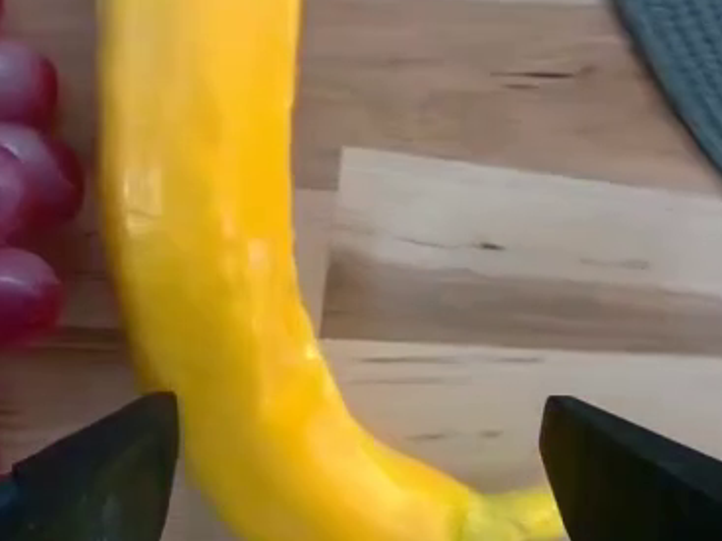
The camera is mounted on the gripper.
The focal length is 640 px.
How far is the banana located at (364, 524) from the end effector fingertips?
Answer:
0.029 metres
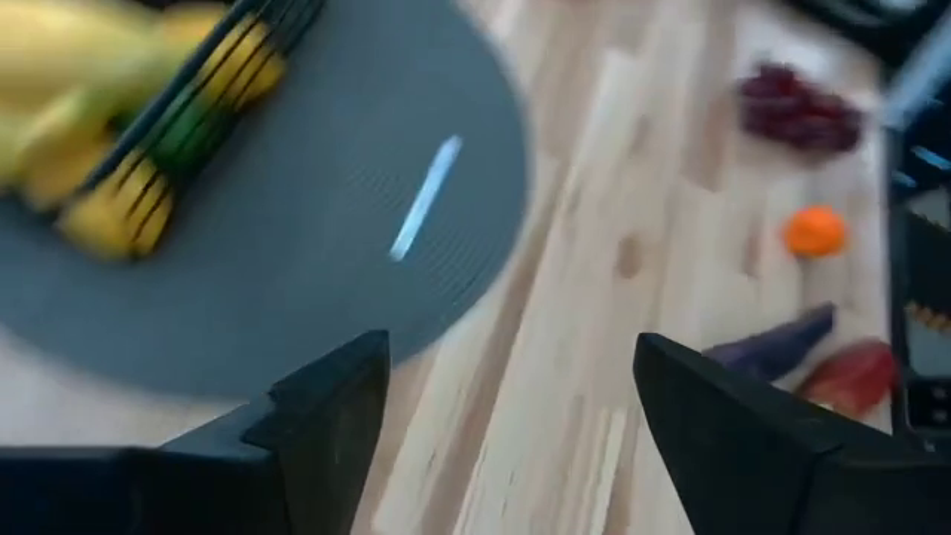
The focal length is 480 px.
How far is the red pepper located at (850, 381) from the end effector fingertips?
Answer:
0.353 metres
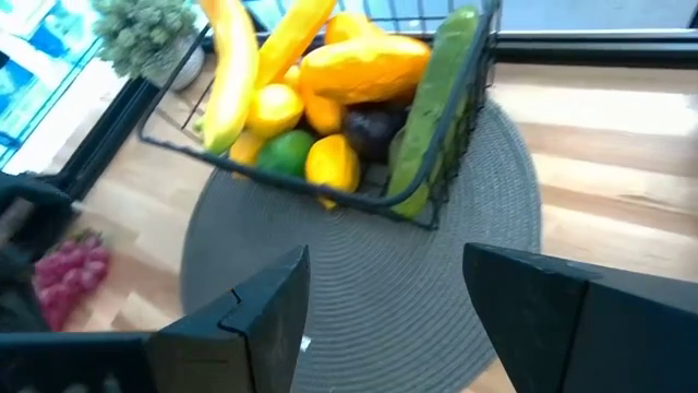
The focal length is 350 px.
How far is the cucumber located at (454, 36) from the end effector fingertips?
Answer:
0.209 metres
